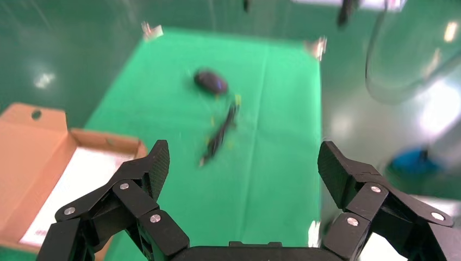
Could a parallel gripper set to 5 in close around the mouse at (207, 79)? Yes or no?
yes
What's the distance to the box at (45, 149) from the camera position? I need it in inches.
20.0 in
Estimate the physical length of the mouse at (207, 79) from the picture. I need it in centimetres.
10.0 cm
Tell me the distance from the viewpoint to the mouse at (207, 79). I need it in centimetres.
63.1 cm
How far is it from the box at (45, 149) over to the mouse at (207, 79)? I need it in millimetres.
403 mm
